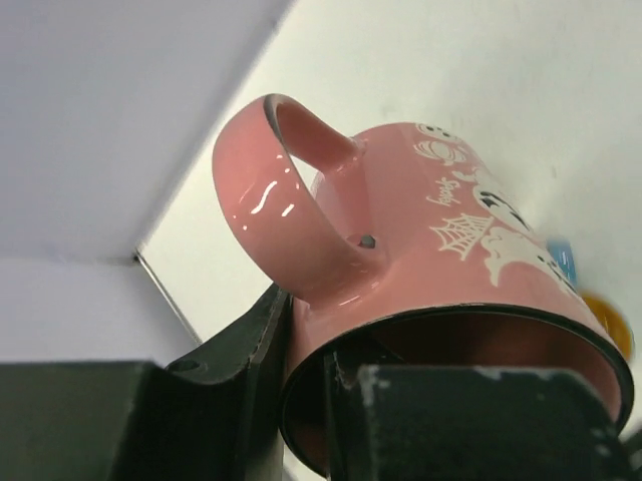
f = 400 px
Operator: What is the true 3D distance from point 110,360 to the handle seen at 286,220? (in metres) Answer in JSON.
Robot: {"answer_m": 0.628}
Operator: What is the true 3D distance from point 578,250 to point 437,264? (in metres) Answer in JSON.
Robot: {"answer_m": 0.413}
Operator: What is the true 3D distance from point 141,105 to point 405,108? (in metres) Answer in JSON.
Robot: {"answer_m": 0.397}
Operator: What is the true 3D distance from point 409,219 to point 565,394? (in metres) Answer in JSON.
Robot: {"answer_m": 0.068}
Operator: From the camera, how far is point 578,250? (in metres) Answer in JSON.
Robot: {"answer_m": 0.412}
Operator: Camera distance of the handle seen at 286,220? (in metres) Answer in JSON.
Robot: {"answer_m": 0.074}
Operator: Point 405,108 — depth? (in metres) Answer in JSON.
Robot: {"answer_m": 0.517}
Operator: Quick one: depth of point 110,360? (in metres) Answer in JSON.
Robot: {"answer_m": 0.591}
